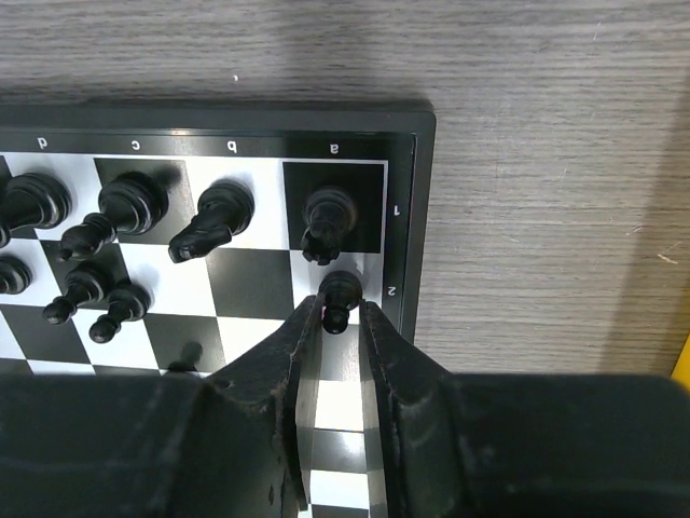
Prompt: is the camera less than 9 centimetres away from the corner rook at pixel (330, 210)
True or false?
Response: False

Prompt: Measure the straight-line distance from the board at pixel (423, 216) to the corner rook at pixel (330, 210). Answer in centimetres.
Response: 3.2

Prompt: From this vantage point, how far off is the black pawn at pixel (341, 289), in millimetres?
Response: 148

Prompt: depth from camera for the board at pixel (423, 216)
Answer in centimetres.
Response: 13.8

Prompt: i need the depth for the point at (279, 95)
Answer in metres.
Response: 0.137

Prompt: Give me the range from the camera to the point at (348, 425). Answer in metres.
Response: 0.193

